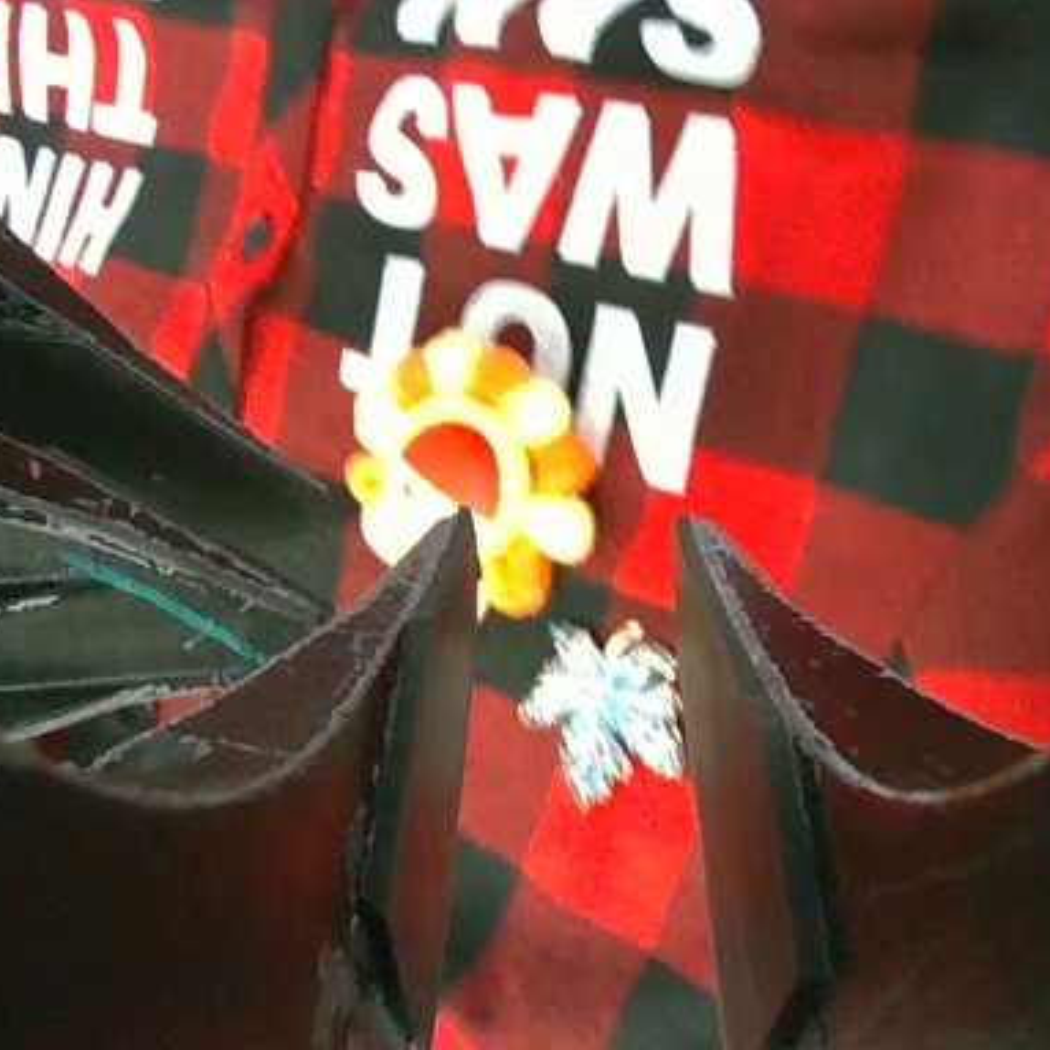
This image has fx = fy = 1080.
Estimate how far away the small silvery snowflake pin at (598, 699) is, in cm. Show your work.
Real span ≈ 3.5 cm
Endpoints: (593, 637), (606, 795)
Apparent span = √((606 - 593)² + (795 - 637)²) = 159 px
Distance = focal length · real span / apparent span = 1080 · 3.5 / 159 = 23.8 cm
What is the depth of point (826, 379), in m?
0.226
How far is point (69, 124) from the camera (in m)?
0.347
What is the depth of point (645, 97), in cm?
24.0
